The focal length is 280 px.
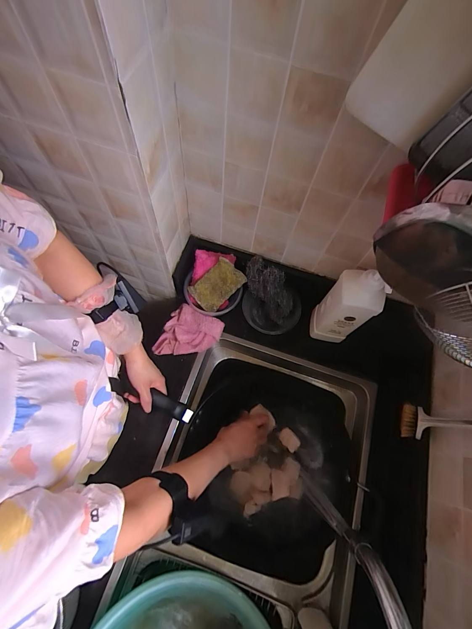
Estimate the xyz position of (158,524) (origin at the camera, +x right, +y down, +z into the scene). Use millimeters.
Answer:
(-102, 277, 375)

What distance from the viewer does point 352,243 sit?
0.54 meters

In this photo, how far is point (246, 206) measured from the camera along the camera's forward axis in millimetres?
541

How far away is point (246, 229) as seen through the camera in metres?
0.60

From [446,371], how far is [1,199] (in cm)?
73.2

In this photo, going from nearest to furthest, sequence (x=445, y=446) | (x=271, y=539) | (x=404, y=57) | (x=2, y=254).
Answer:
(x=404, y=57)
(x=2, y=254)
(x=445, y=446)
(x=271, y=539)

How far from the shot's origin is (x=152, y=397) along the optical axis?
1.904ft

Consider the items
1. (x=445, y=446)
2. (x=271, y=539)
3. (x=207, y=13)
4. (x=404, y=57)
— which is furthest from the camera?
(x=271, y=539)

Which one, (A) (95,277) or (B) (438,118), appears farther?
(A) (95,277)

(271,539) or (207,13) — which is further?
(271,539)

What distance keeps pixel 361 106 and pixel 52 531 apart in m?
0.48

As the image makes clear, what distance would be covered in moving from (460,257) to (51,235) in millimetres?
467

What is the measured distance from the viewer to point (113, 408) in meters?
0.48

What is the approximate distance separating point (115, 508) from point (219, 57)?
53.7cm

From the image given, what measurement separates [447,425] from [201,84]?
0.63 m

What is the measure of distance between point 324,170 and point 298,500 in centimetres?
65.5

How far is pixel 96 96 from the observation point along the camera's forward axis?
299 millimetres

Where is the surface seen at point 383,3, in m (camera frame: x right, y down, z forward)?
(0.135, -0.284, 0.260)

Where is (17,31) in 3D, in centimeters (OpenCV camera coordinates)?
(-20.5, -26.6, 26.7)

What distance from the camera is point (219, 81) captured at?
367 mm

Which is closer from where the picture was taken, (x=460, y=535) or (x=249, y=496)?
(x=460, y=535)

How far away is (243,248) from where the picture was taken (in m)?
0.66

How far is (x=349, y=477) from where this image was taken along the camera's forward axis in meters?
0.60
